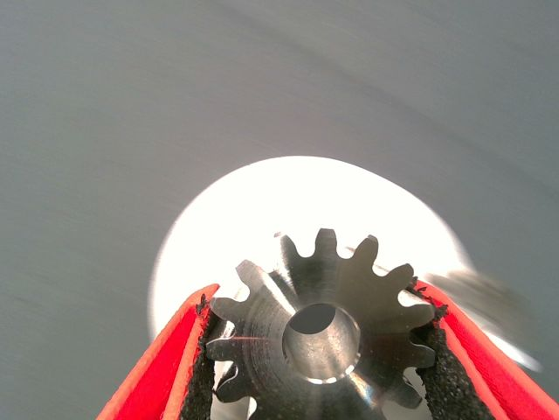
[INFO] pixel (x=227, y=92) distance from viewpoint: 16.1cm
[INFO] the larger gear seen at (x=319, y=328) distance from viewpoint: 7.9cm
[INFO] pixel (x=240, y=333) distance from viewpoint: 7.1cm
